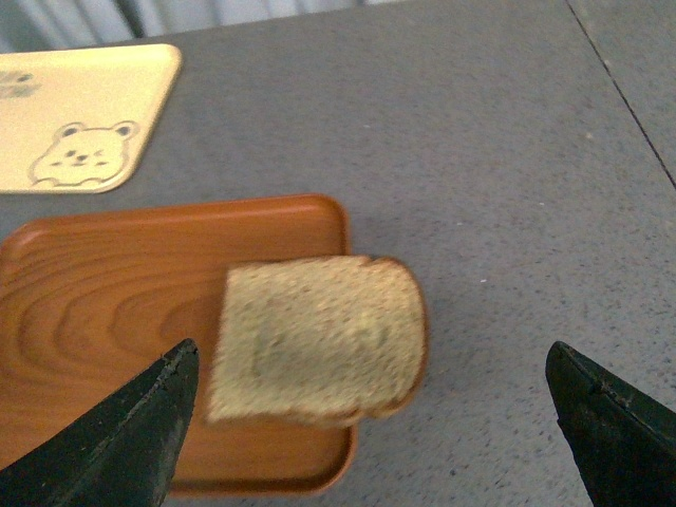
Point <604, 251> sits 12 in from the camera.
Point <596, 230> is at a depth of 13 in.
From where the picture was taken, point <369, 427> is about 11 in away.
From the viewpoint of this photo, point <33, 83> is 20 in away.
In this photo, of point <397, 280> and point <50, 468>, the more distant one is point <397, 280>.
Point <606, 273> appears at a camera distance of 12 in.
